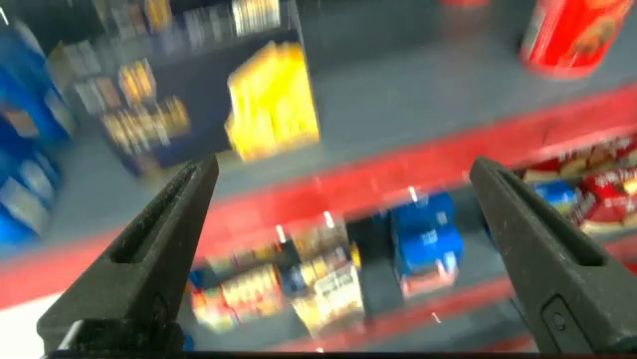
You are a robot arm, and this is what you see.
From where the picture was taken, the spot at (x=231, y=28) is about 21.0 centimeters away.
Comparing how far the spot at (x=156, y=245) and the dark cracker box at (x=189, y=94) are from the camera, the farther is the dark cracker box at (x=189, y=94).
Relative to the camera, the spot at (x=210, y=339) sits at a depth of 58.8 centimeters.
Of the spot at (x=465, y=218) and the spot at (x=449, y=226), the lower depth value goes to the spot at (x=449, y=226).
